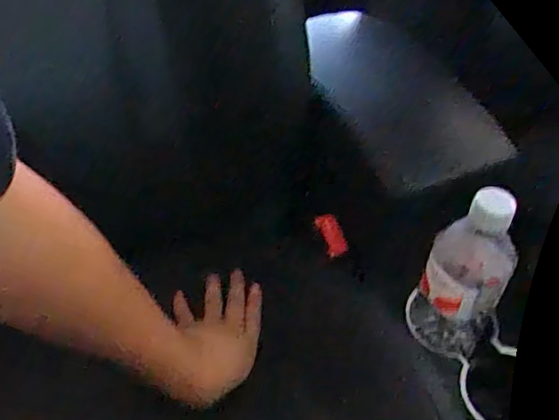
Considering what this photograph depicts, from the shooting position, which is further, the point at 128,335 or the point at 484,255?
the point at 484,255

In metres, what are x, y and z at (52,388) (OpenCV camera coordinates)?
(-0.164, 0.129, 0.406)

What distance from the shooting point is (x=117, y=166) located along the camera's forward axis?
2.084 ft

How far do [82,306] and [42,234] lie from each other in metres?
0.05

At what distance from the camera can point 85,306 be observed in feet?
1.06

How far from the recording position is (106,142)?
2.050 feet

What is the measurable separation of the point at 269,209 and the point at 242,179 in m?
0.05

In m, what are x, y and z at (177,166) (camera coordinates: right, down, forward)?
(-0.115, -0.049, 0.632)

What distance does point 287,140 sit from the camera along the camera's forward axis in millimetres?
618

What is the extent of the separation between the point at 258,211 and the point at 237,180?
0.143 feet

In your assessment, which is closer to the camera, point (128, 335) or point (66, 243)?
point (66, 243)

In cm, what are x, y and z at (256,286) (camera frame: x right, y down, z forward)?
(-2.4, 7.9, 58.4)

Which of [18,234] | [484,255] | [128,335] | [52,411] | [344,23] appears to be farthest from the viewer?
[344,23]

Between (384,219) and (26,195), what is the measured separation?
0.42 metres

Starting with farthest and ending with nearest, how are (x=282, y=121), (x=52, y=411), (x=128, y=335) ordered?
(x=282, y=121) > (x=52, y=411) > (x=128, y=335)

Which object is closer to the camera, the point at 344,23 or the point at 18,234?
the point at 18,234

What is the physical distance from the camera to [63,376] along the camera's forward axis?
0.41m

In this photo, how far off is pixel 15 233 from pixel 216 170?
1.183ft

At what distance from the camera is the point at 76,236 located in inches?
11.93

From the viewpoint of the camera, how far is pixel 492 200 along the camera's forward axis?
452 mm

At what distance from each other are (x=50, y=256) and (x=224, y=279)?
0.33 meters

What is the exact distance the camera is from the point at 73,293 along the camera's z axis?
0.31 metres

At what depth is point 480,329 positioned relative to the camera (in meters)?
0.56
